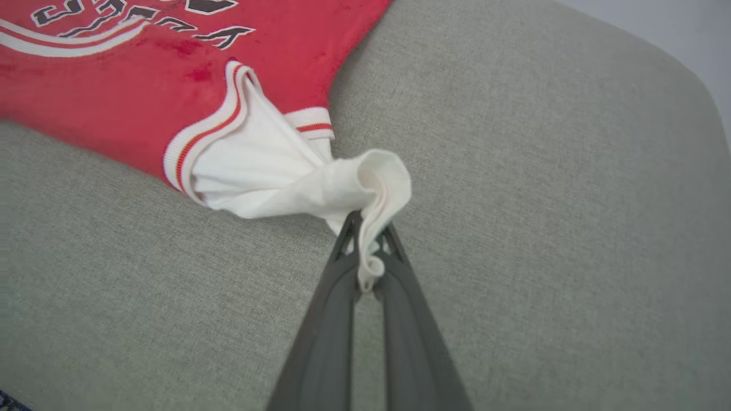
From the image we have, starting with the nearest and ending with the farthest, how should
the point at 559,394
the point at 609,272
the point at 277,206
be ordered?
the point at 277,206, the point at 559,394, the point at 609,272

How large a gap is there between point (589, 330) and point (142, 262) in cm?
25.4

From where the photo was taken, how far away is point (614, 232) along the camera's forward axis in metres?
0.180

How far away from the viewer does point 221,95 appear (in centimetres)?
13.5

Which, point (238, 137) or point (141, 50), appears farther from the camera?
point (141, 50)

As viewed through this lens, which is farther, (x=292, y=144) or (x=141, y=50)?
(x=141, y=50)

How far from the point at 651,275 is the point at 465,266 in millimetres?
132

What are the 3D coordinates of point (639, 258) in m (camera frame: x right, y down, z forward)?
(0.183, 0.037, 0.176)

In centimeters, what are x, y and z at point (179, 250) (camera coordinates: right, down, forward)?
(-10.0, 2.6, 14.8)

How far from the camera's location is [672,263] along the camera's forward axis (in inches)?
7.04

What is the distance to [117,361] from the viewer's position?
130 millimetres

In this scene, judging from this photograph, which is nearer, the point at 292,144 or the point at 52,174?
the point at 292,144

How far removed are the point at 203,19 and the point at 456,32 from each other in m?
0.197

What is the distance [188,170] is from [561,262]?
0.211 m

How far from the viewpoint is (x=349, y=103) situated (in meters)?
0.188

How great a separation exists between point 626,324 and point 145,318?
0.271m

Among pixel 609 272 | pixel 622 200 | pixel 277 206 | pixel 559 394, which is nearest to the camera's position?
pixel 277 206

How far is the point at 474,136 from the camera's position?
0.191 metres

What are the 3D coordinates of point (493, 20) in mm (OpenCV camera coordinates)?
(118, -167, 249)

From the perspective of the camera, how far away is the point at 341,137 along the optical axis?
177 mm

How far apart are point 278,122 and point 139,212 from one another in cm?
9.9

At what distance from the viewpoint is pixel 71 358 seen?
12.9 centimetres

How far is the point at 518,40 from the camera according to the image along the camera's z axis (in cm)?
24.2
